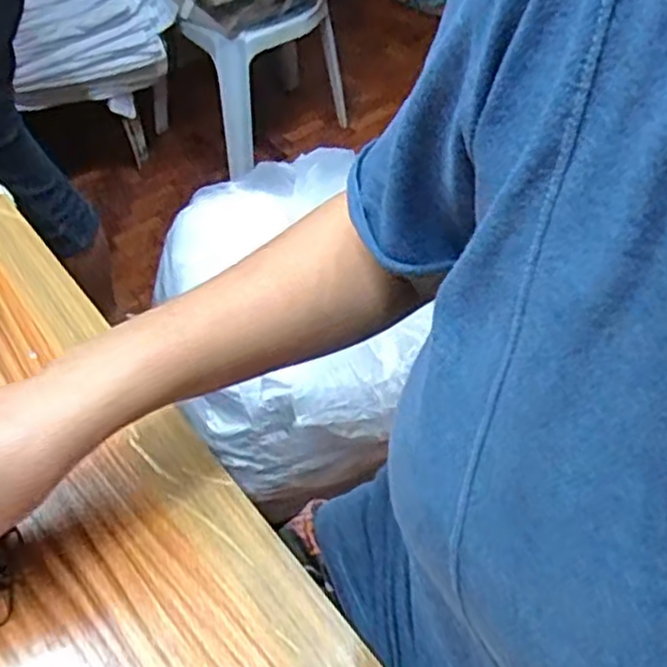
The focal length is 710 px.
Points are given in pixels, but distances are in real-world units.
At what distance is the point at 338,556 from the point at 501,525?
0.26 metres

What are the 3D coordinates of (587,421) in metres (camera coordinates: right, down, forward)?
(0.074, 0.025, 0.205)

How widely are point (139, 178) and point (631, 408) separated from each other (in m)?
1.99

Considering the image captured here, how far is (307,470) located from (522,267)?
3.133 ft

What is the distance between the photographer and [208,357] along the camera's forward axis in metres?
0.36

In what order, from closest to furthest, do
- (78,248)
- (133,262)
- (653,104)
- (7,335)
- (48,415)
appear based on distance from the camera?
(653,104) < (48,415) < (7,335) < (78,248) < (133,262)

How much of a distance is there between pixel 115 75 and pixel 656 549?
1750 millimetres

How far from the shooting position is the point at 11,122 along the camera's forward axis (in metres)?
1.07

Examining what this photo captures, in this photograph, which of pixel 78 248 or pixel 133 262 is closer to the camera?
pixel 78 248

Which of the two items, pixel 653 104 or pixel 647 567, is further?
pixel 647 567

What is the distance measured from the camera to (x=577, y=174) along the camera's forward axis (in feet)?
0.64

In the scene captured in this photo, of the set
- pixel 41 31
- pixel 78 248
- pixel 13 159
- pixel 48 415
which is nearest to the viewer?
pixel 48 415

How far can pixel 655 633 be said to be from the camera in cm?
19.9

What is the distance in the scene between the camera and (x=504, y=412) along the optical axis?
220mm

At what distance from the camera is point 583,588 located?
0.691 feet

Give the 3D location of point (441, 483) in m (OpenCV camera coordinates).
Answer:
(0.036, 0.050, 0.242)

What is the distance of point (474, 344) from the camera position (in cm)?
23.4

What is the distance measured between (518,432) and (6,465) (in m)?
0.22

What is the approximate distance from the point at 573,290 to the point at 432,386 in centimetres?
6.5

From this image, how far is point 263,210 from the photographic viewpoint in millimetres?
1158

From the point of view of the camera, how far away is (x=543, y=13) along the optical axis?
19.1 cm

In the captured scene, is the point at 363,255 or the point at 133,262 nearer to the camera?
the point at 363,255

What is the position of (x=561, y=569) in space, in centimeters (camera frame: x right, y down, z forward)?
(6.8, 7.0, 21.4)
